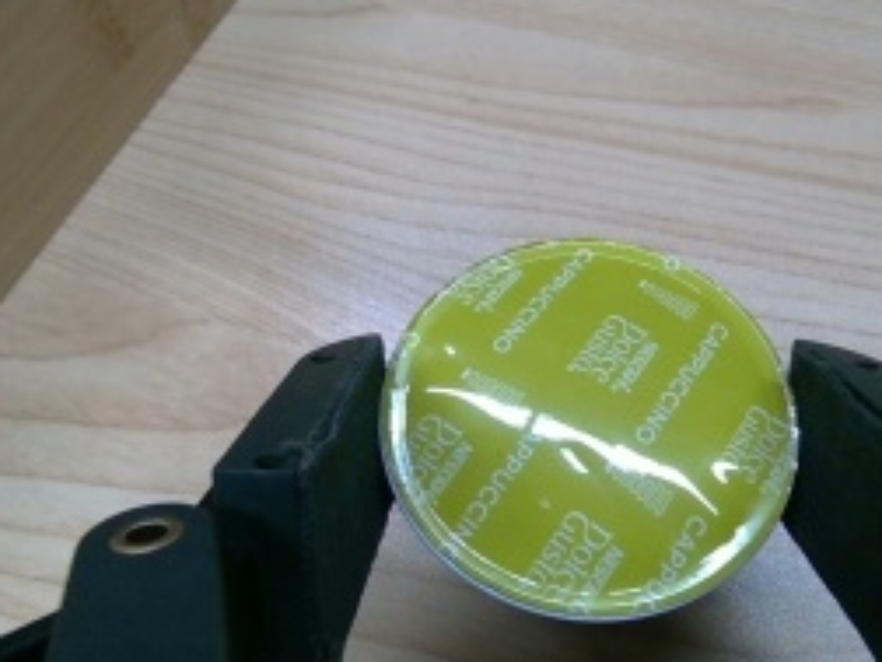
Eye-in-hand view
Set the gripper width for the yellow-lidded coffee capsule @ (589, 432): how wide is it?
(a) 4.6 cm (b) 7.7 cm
(a)
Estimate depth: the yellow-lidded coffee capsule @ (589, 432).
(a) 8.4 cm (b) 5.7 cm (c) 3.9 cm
(a)
